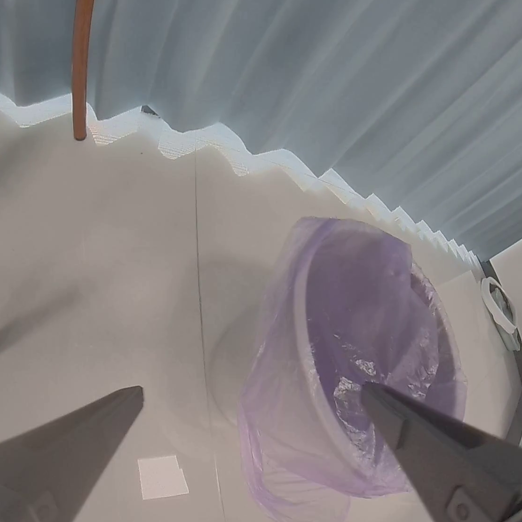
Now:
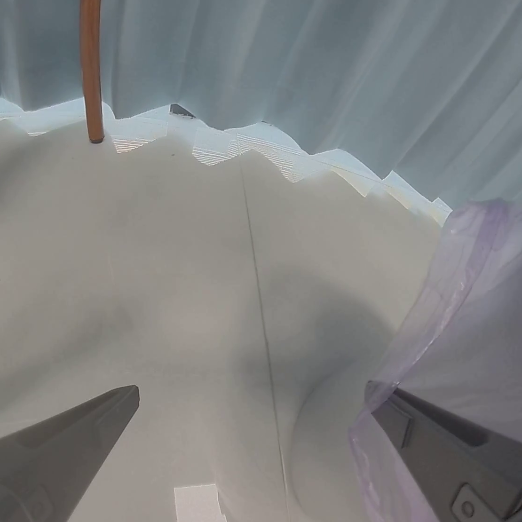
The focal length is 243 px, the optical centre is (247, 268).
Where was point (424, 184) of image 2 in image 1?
[359, 183]
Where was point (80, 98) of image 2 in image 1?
[66, 99]
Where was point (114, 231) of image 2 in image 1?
[97, 214]
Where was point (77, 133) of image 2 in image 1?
[62, 128]
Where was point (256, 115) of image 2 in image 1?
[212, 119]
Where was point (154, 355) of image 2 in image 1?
[124, 298]
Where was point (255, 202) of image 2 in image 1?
[203, 194]
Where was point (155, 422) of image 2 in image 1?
[124, 340]
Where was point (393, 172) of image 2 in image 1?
[331, 170]
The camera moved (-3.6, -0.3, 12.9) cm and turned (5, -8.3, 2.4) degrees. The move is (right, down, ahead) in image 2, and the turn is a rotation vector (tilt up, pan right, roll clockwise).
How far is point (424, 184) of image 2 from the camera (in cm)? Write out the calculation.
In image 1: (359, 183)
Lens distortion: too large to triangulate
Estimated depth ~ 58.6 cm
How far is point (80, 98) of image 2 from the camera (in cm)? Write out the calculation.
In image 1: (66, 99)
Lens distortion: too large to triangulate
Estimated depth ~ 37.4 cm
